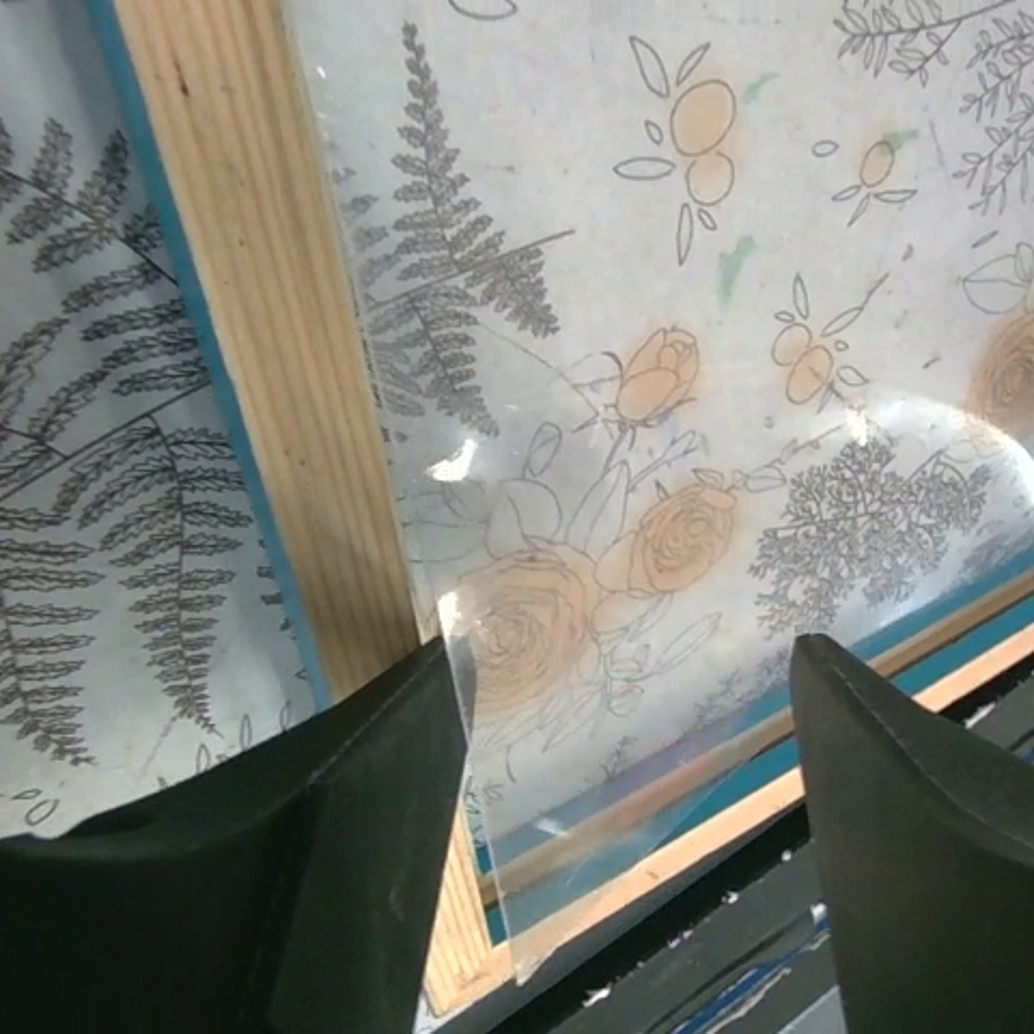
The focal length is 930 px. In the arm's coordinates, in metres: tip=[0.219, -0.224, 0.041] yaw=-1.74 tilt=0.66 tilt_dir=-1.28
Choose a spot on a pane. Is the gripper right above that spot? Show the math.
Pane: at (821, 268)
Going straight down, the gripper lands at: (534, 547)
Error right in the picture ≈ 0.064 m
Error up in the picture ≈ 0.041 m
Picture right, in the arm's axes = (cos(yaw), sin(yaw)) = (cos(-1.74), sin(-1.74)) = (-0.168, -0.986)
Picture up, in the arm's axes = (-sin(yaw), cos(yaw)) = (0.986, -0.168)
Move = error right * picture right + error up * picture up = 0.064 * (-0.168, -0.986) + 0.041 * (0.986, -0.168) = (0.030, -0.070) m
Goal = tip + move = (0.219, -0.224) + (0.030, -0.070) = (0.249, -0.294) m
Length of the move = sqrt(0.030^2 + (-0.070)^2) = 0.076 m
Lined up (within 0.02 m)? 0.076 >= 0.02, so no
